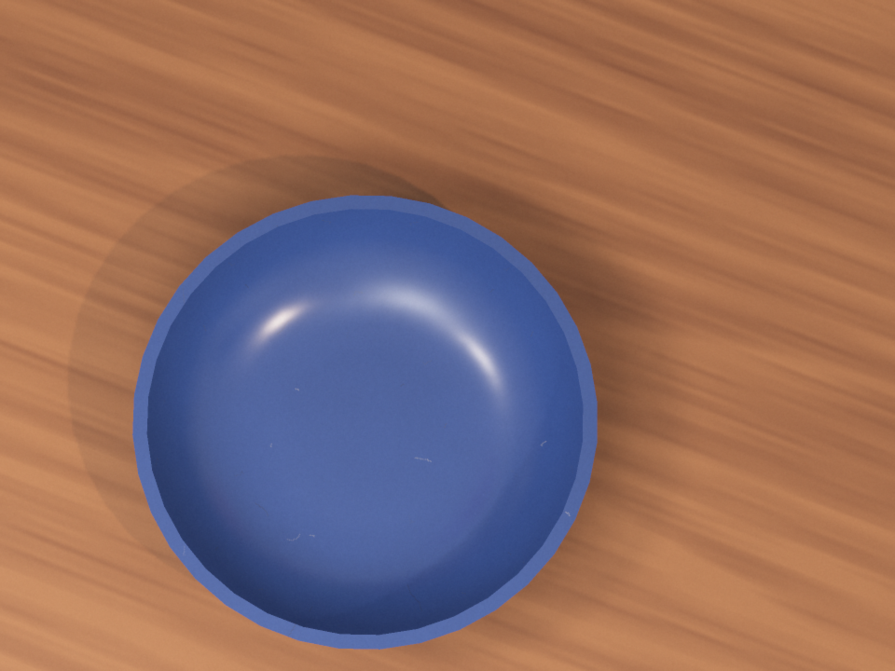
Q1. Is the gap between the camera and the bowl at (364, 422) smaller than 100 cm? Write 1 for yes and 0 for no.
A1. 1

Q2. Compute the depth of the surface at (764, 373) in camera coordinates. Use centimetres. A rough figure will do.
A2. 83 cm

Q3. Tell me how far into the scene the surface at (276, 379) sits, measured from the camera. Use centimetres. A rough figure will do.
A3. 82 cm

